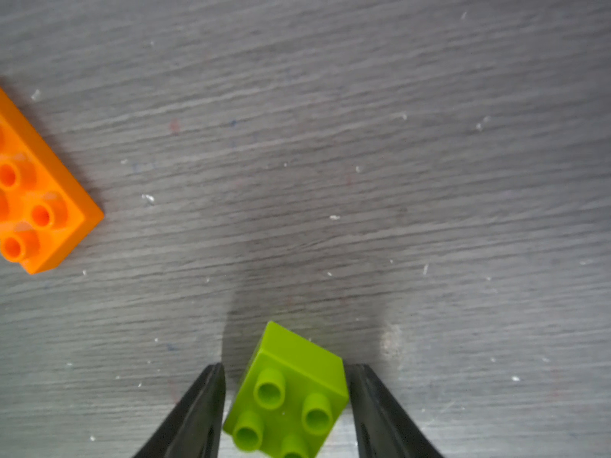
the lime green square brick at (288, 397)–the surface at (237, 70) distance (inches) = 4.0
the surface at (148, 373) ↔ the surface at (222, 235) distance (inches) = 2.5
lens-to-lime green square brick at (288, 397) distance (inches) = 3.2
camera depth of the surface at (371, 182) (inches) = 3.4
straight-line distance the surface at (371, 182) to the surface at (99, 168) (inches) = 3.9
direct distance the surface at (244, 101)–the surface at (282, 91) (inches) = 0.5
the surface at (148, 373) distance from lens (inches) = 4.0
